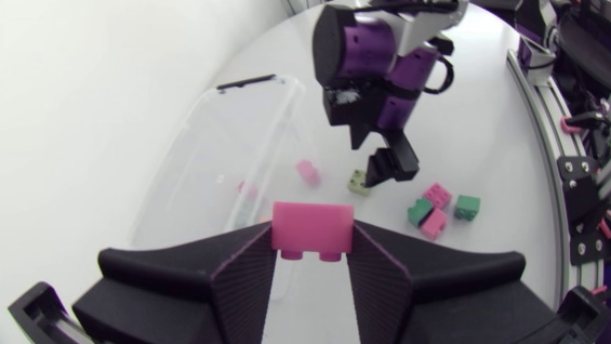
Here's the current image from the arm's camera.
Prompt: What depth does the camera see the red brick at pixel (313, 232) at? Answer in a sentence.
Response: The red brick at pixel (313, 232) sits about 9.8 cm away.

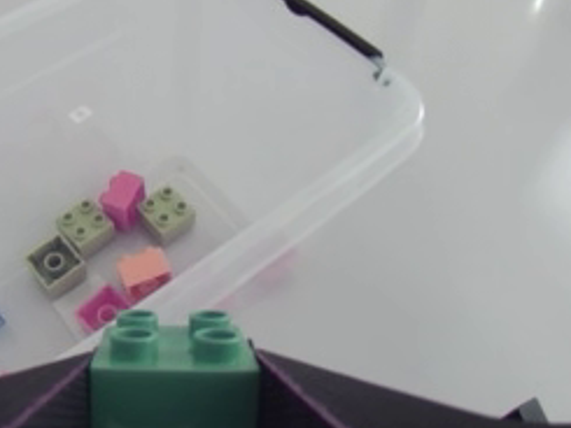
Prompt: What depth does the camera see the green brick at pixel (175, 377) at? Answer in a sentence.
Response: The green brick at pixel (175, 377) sits about 9.2 cm away.

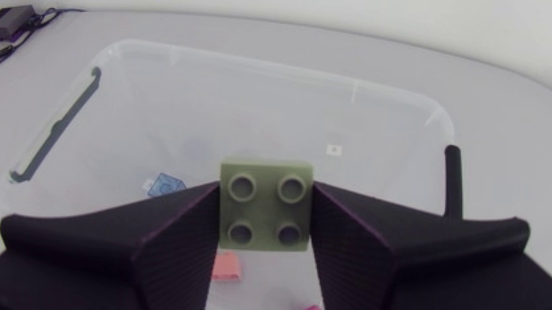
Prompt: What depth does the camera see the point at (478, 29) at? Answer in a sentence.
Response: The point at (478, 29) sits about 43.2 cm away.

